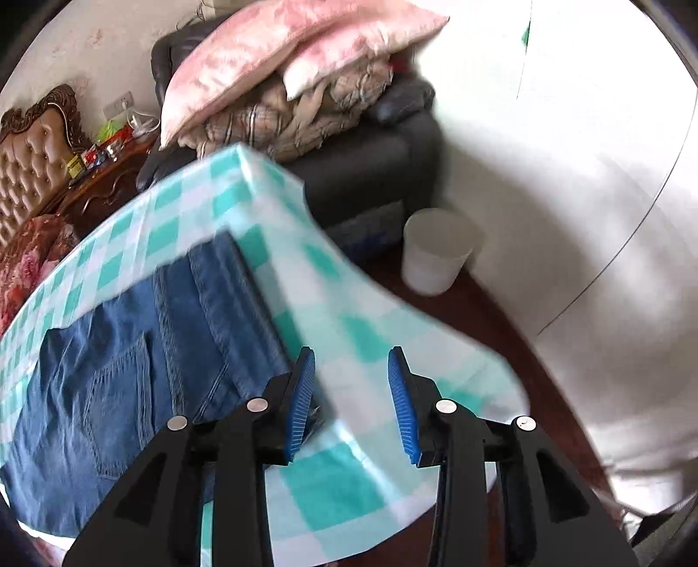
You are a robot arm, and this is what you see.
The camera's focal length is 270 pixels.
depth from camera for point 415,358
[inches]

9.5 in from the camera.

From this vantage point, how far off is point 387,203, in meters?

Maybe 0.781 m.

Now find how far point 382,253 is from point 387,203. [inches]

My estimate is 8.4 in.

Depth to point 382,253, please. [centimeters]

It's about 94.9 cm away.

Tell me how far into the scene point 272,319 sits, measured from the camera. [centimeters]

19.9 cm, roughly.

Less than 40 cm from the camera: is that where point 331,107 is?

Nope.

